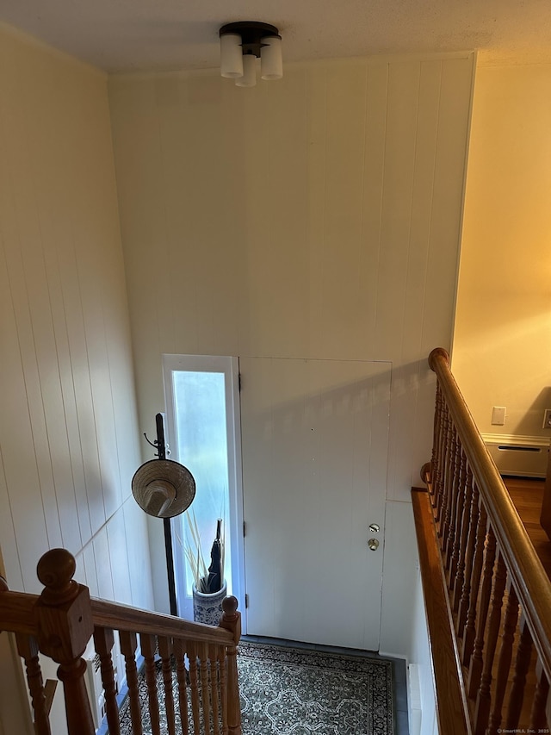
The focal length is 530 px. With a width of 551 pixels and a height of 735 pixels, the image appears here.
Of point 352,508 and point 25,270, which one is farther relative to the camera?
point 352,508

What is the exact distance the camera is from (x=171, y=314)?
301 cm

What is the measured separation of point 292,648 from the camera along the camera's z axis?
341 centimetres

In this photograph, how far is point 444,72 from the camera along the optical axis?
244 centimetres

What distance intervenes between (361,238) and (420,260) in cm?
32

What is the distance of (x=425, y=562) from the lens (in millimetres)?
2330

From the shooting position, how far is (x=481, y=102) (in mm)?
2682

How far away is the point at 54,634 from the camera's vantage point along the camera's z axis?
3.46 ft

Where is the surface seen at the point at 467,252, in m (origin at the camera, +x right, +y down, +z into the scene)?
(1.05, -0.62, 2.90)

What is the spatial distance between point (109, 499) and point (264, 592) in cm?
122

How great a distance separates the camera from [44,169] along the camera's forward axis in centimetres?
223

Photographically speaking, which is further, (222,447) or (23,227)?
(222,447)

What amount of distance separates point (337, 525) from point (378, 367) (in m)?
1.00

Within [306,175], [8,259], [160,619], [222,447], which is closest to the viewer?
[160,619]

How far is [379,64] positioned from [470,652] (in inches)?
95.4

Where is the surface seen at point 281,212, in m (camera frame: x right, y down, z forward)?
(0.03, -0.80, 2.75)

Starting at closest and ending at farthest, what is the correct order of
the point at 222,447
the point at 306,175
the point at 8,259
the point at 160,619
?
the point at 160,619, the point at 8,259, the point at 306,175, the point at 222,447

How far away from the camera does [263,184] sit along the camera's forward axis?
273 cm

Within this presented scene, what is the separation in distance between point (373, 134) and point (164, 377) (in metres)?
1.73

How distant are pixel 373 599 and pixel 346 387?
136 cm

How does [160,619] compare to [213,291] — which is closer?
[160,619]

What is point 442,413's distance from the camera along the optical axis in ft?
8.41

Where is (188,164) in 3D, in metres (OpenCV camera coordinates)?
(-0.45, -1.06, 2.77)
